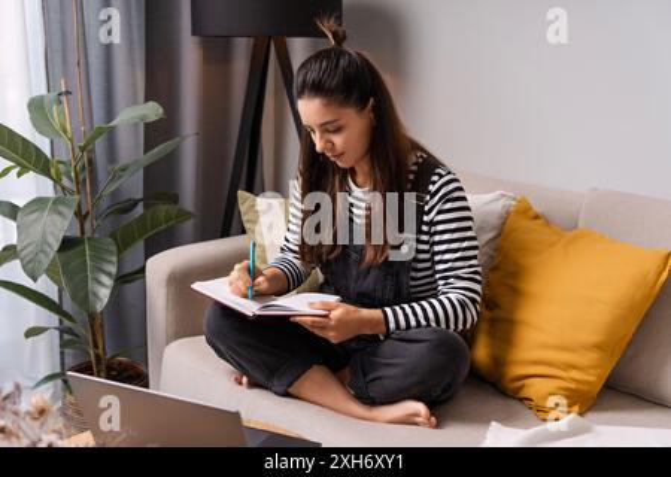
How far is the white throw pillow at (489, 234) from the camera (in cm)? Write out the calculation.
Opposite edges: (471, 193), (485, 272)
True size ~ 17.5 cm
Apparent size = sqrt((485 - 471)**2 + (272 - 193)**2) = 80 px
Focal length ~ 900 px
Distance = focal length * true size / apparent size = 900 * 17.5 / 80 = 196.9 cm
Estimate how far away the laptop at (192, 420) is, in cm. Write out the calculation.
Opposite edges: (69, 387), (320, 446)
True size ~ 38.1 cm
Apparent size = sqrt((320 - 69)**2 + (446 - 387)**2) = 258 px
Distance = focal length * true size / apparent size = 900 * 38.1 / 258 = 132.9 cm
